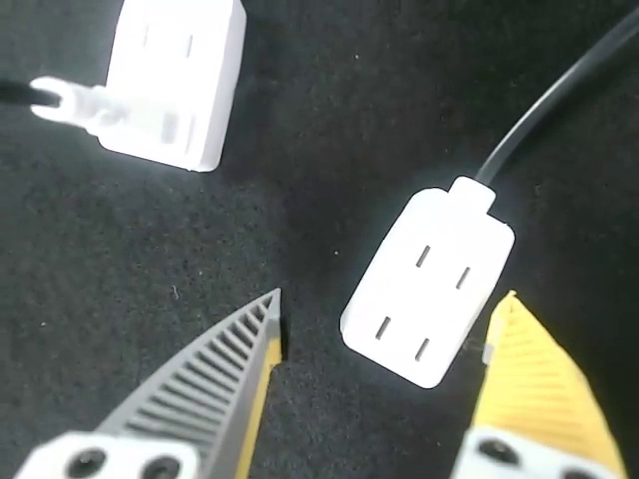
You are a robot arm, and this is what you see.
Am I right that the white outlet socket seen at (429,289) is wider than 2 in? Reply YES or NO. NO.
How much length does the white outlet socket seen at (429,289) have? 2.2 in.
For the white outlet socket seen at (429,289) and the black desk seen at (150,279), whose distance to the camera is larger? The black desk.
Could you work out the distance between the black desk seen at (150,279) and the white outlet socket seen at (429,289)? 3.4 in.
